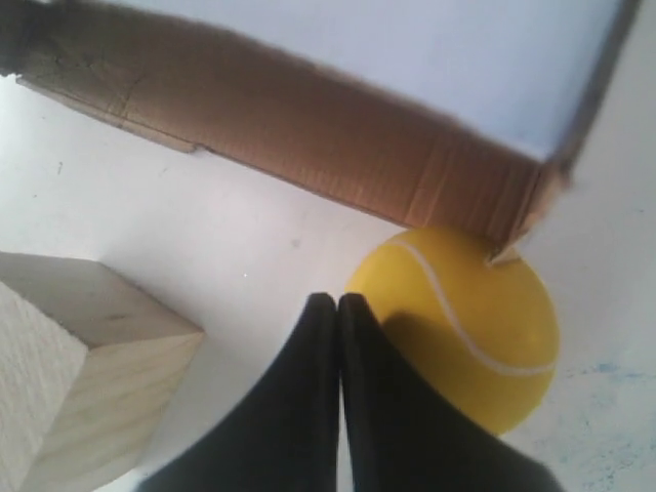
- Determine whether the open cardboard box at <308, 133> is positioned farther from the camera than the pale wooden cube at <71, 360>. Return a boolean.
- True
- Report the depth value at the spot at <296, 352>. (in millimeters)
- Approx. 92 mm
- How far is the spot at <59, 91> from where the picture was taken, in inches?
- Approx. 9.3 in
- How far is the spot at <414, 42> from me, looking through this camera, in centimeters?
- Approx. 18.7 cm
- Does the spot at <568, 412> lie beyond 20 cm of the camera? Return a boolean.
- False
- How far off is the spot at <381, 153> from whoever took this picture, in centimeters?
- Approx. 18.3 cm
